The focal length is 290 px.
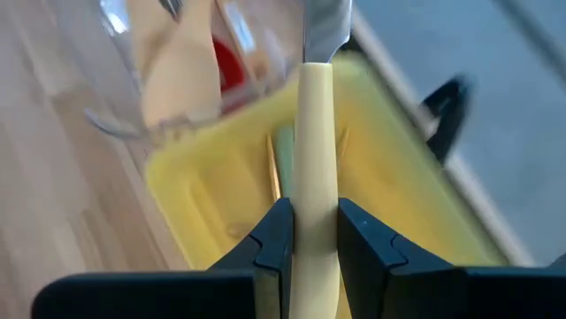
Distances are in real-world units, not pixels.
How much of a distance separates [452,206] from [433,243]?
40 millimetres

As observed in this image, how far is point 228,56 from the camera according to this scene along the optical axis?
26.3 centimetres

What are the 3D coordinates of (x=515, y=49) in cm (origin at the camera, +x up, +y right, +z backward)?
(31.0, 63.5, -78.9)

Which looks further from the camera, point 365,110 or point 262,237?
point 365,110

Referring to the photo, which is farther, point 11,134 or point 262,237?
point 11,134

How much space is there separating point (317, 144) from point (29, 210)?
0.295 meters

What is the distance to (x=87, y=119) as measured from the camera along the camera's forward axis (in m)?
0.277

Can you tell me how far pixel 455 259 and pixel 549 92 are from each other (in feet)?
2.697

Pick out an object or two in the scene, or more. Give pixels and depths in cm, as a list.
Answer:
- small metal knife [316,133]: 9.9 cm

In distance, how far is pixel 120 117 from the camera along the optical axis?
0.280m

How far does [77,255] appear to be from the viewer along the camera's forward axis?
0.250 metres

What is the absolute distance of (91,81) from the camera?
286 mm

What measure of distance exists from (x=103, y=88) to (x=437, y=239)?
0.355 m

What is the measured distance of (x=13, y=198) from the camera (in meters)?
0.257

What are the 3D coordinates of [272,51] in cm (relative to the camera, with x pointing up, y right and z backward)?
(11.0, -1.5, -28.9)

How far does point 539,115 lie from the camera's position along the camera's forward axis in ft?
2.481

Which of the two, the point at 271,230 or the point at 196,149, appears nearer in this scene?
the point at 271,230

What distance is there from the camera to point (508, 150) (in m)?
0.714
